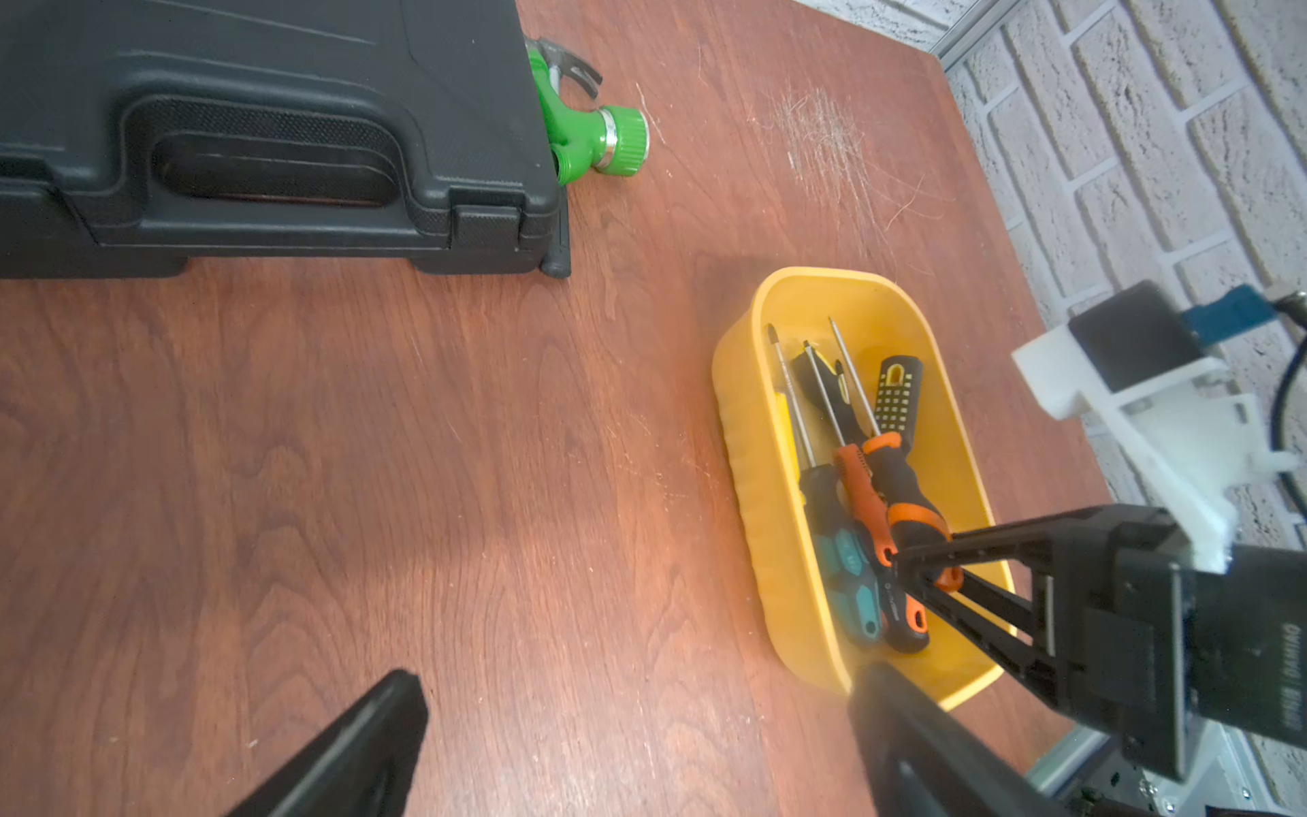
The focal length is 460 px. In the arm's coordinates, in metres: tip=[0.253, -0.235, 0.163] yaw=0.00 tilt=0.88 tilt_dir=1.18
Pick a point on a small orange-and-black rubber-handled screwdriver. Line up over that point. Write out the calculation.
Small orange-and-black rubber-handled screwdriver: pixel (919, 525)
Going straight down, the gripper lands at: (515, 627)
Offset right in the picture: about 0.185 m
Offset up in the picture: about 0.044 m
Picture right, in the arm's axes = (cos(yaw), sin(yaw)) = (cos(0.00), sin(0.00)) = (1.000, 0.000)
Picture up, in the arm's axes = (-sin(yaw), cos(yaw)) = (0.000, 1.000)
Move = offset right * picture right + offset up * picture up = 0.185 * (1.000, 0.000) + 0.044 * (0.000, 1.000) = (0.185, 0.044) m
Target = tip + move = (0.253, -0.235) + (0.185, 0.044) = (0.438, -0.191) m
Length of the move = sqrt(0.185^2 + 0.044^2) = 0.190 m
Lined up already (within 0.02 m)? 0.190 >= 0.02, so no
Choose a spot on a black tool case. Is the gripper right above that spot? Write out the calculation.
Black tool case: pixel (206, 126)
Going straight down, the gripper lands at: (515, 627)
Offset right in the picture: about -0.145 m
Offset up in the picture: about 0.183 m
Picture right, in the arm's axes = (cos(yaw), sin(yaw)) = (cos(0.00), sin(0.00)) = (1.000, 0.000)
Picture up, in the arm's axes = (-sin(yaw), cos(yaw)) = (0.000, 1.000)
Move = offset right * picture right + offset up * picture up = -0.145 * (1.000, 0.000) + 0.183 * (0.000, 1.000) = (-0.145, 0.183) m
Target = tip + move = (0.253, -0.235) + (-0.145, 0.183) = (0.108, -0.052) m
Length of the move = sqrt((-0.145)^2 + 0.183^2) = 0.233 m
Lined up (within 0.02 m)? 0.233 >= 0.02, so no
